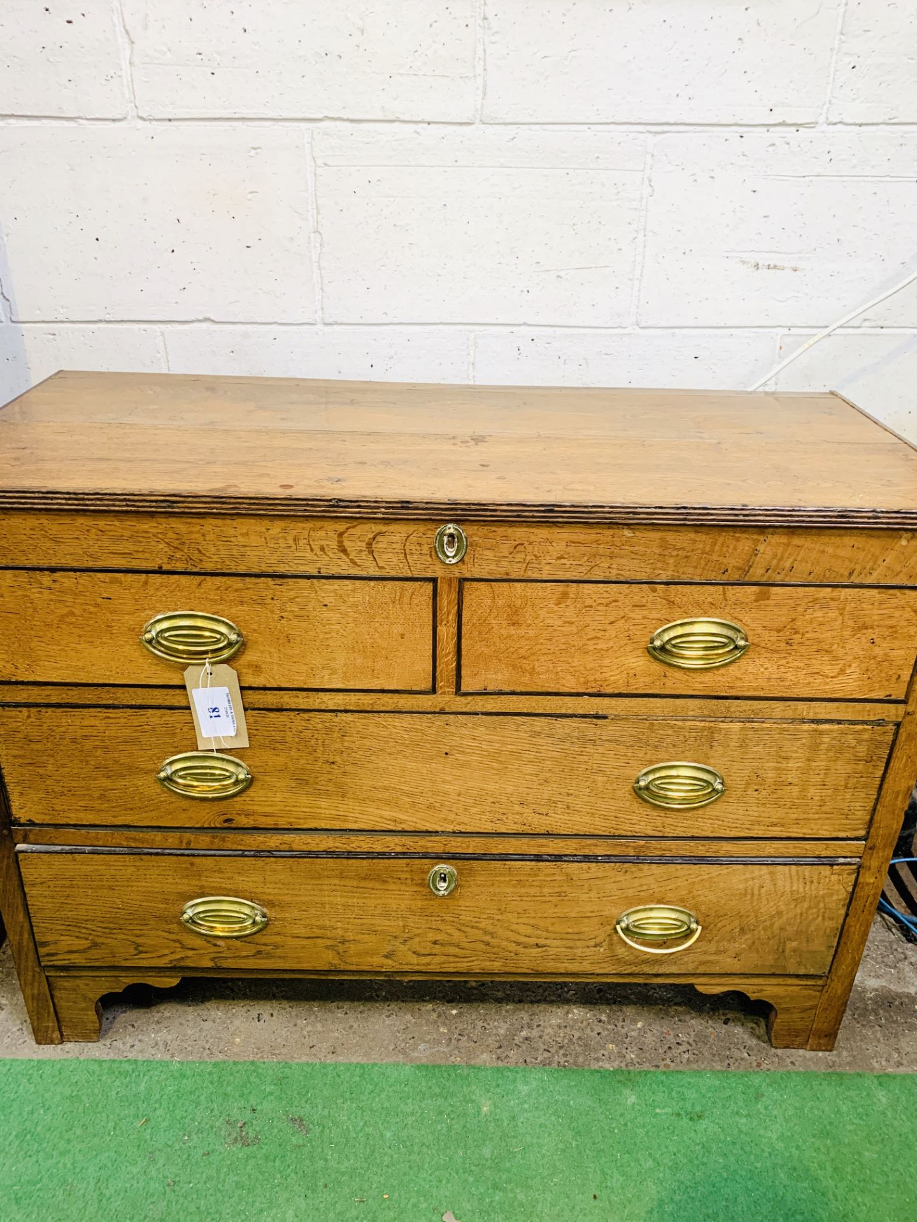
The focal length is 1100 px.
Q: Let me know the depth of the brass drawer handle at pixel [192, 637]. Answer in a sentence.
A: In this image, the depth of the brass drawer handle at pixel [192, 637] is roughly 44.4 in.
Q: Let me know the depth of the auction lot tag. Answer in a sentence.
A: In this image, the depth of the auction lot tag is roughly 45.7 in.
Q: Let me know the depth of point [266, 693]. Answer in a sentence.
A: In this image, the depth of point [266, 693] is roughly 45.9 in.
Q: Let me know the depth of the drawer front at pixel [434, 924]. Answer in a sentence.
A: In this image, the depth of the drawer front at pixel [434, 924] is roughly 51.3 in.
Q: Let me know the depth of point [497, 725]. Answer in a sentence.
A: In this image, the depth of point [497, 725] is roughly 46.6 in.
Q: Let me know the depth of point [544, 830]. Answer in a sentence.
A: In this image, the depth of point [544, 830] is roughly 49.1 in.
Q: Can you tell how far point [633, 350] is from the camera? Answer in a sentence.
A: In this image, the depth of point [633, 350] is roughly 59.6 in.
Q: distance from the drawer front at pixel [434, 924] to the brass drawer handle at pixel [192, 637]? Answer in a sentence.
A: In the real scene, the drawer front at pixel [434, 924] and the brass drawer handle at pixel [192, 637] are separated by 18.0 in, point to point.
